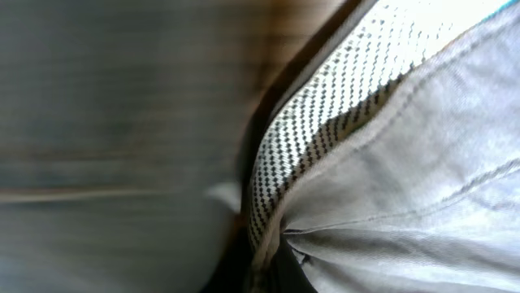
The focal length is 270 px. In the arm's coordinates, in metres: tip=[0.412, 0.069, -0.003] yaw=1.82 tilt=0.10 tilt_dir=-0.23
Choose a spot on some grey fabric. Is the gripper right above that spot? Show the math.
Grey fabric: at (398, 214)
Spot straight below the gripper: (258, 239)
Error right in the image ≈ 0.044 m
Error up in the image ≈ 0.017 m
Image right, in the arm's axes = (cos(yaw), sin(yaw)) = (cos(1.82), sin(1.82)) = (-0.247, 0.969)
Image up, in the arm's axes = (-sin(yaw), cos(yaw)) = (-0.969, -0.247)
Move = error right * image right + error up * image up = 0.044 * (-0.247, 0.969) + 0.017 * (-0.969, -0.247) = (-0.027, 0.038) m
Target = tip + move = (0.412, 0.069) + (-0.027, 0.038) = (0.385, 0.107) m
Distance to move = sqrt((-0.027)^2 + 0.038^2) = 0.047 m
Lined up (within 0.02 m)? 0.047 >= 0.02, so no
